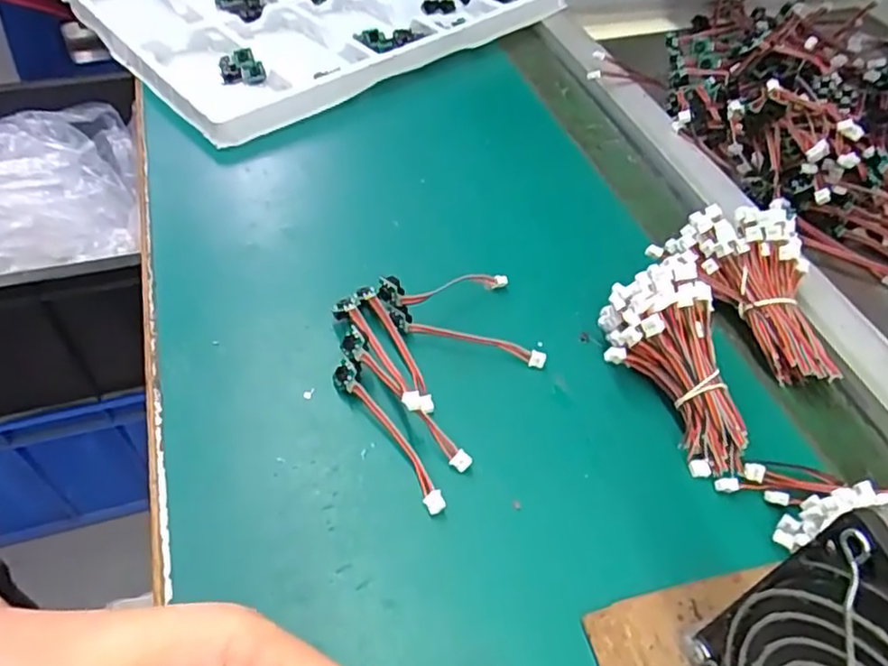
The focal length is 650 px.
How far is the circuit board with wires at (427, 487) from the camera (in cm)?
30.8
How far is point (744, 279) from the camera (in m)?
0.34
